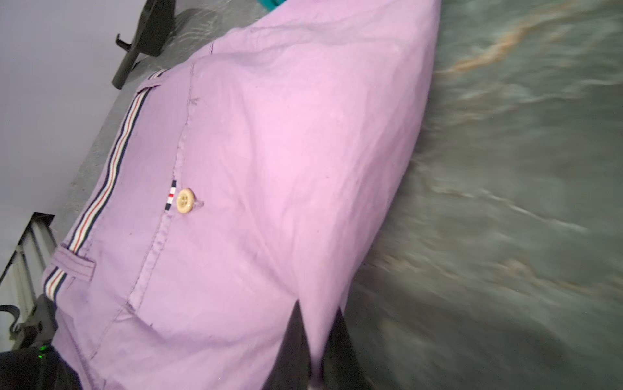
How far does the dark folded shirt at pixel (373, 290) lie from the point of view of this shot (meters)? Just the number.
not visible
